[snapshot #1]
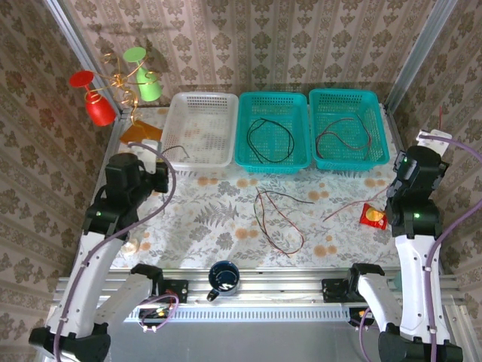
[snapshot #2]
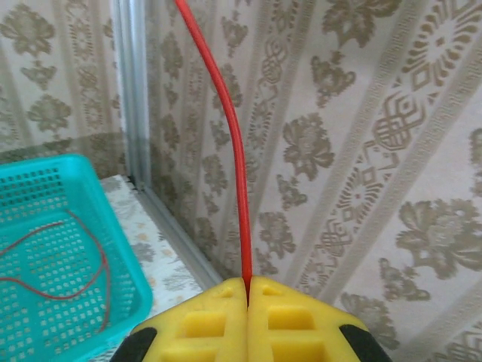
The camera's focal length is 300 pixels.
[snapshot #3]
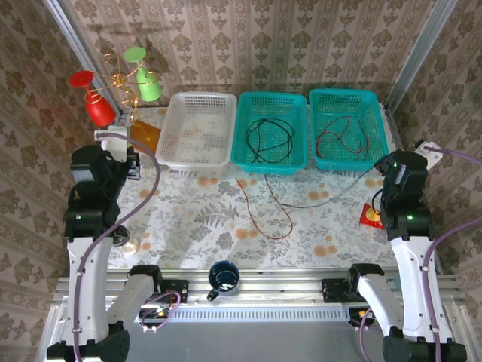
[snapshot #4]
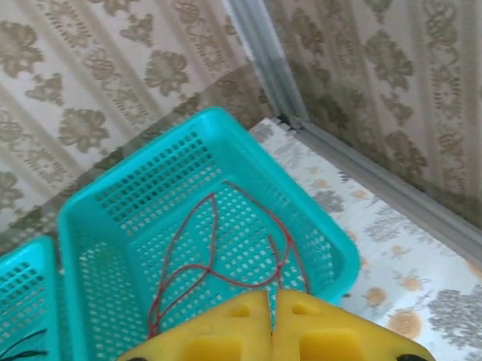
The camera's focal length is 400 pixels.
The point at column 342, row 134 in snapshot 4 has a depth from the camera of 24.4 inches.
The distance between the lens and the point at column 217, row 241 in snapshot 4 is 21.3 inches.
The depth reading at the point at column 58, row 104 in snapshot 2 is 20.3 inches.
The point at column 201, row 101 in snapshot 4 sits 24.9 inches from the camera.
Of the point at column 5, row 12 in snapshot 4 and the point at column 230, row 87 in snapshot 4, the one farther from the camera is the point at column 230, row 87 in snapshot 4.
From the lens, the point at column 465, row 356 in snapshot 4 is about 13.5 inches away.
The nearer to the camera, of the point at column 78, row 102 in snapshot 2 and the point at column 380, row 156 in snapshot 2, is the point at column 380, row 156 in snapshot 2.
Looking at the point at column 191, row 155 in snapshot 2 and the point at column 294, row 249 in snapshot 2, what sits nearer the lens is the point at column 294, row 249 in snapshot 2.
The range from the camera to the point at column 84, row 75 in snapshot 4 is 21.0 inches.
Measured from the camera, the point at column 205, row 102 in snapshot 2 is 16.6 inches away.
